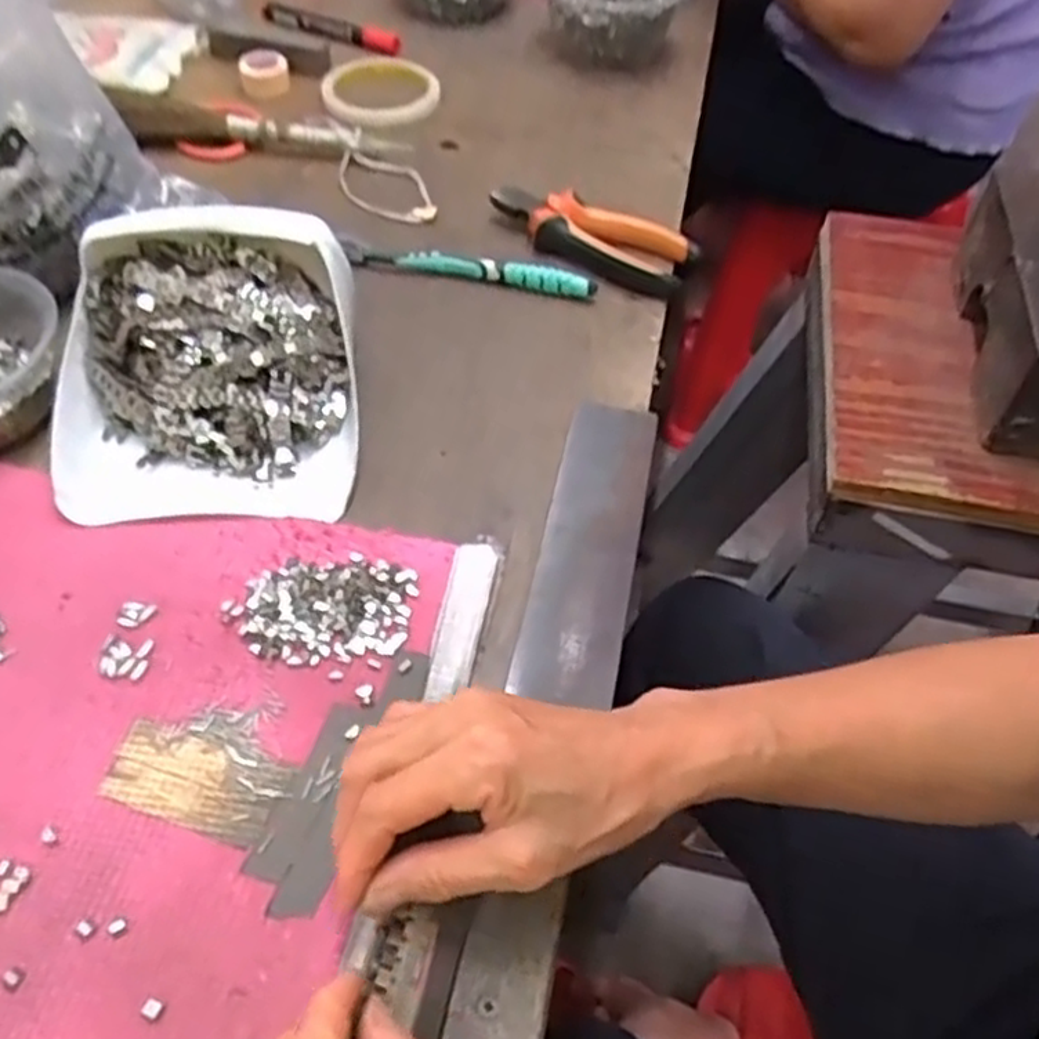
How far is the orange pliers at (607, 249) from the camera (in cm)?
63.3
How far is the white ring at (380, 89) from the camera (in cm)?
77.2
